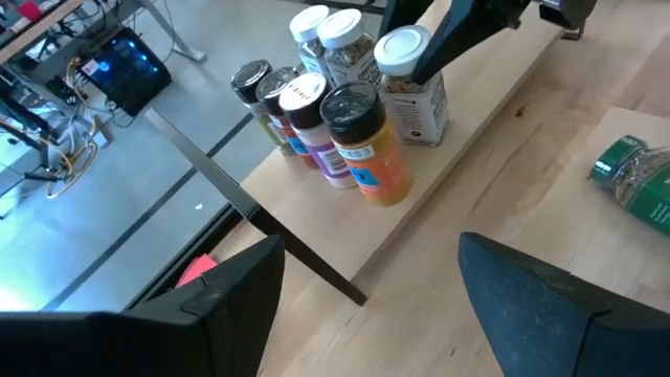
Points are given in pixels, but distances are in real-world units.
Straight-line distance, the spot at pixel (573, 110) to the spot at pixel (581, 195): 0.10 metres.
The spot at pixel (196, 118) lies at roughly 2.25 metres from the camera.
Out of the spot at pixel (573, 110) and the spot at pixel (166, 36), closest to the camera is the spot at pixel (573, 110).
The Euclidean distance from the spot at pixel (95, 70) to the spot at pixel (219, 337) measures 2.99 metres.
Between the spot at pixel (166, 36) and the spot at pixel (196, 118), the distance is 1.34 metres.
The spot at pixel (95, 70) is at a depth of 2.38 metres.
The estimated depth of the spot at pixel (199, 216) from the camera is 1.69 metres.
